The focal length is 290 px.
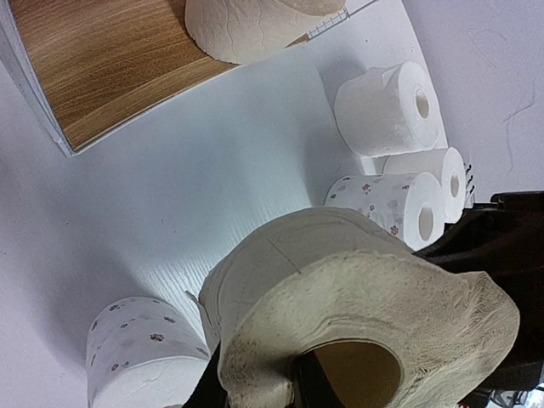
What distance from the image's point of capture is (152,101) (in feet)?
0.75

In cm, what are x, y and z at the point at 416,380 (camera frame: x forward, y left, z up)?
(7.4, -5.1, -6.0)

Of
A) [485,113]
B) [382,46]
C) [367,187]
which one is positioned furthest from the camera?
[485,113]

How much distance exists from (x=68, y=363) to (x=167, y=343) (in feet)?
0.46

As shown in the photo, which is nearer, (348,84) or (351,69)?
(348,84)

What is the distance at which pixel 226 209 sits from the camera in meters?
0.28

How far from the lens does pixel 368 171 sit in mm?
395

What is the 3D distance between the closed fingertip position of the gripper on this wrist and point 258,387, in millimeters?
28

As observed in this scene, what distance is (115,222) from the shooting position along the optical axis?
0.736 ft

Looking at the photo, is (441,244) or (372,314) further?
(441,244)

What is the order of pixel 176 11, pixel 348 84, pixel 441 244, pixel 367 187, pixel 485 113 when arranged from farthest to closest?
1. pixel 485 113
2. pixel 348 84
3. pixel 367 187
4. pixel 176 11
5. pixel 441 244

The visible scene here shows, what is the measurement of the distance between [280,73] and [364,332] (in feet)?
0.98

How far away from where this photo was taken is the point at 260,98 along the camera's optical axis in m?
0.30

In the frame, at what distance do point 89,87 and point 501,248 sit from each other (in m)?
0.28

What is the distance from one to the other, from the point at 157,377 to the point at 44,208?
162mm

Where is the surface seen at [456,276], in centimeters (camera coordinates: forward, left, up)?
(7.2, -5.8, -2.3)

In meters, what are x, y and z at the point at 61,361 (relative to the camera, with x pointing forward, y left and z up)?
(0.191, 0.186, -0.149)

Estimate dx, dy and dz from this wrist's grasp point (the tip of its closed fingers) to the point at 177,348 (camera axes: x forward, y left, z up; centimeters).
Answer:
(6.0, 5.2, -3.7)

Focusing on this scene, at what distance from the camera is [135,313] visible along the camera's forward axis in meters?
0.20

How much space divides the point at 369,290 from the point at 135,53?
9.93 inches

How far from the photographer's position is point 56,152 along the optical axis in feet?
0.64

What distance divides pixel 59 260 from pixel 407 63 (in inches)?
16.15

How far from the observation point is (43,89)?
176mm

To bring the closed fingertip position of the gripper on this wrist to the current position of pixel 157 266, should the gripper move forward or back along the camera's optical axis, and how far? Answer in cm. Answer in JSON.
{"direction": "forward", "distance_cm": 15.1}

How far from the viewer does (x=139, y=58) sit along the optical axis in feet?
0.71

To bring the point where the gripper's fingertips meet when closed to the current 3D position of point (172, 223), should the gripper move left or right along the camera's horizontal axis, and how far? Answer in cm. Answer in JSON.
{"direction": "left", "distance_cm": 8.2}

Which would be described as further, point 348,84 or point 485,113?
point 485,113
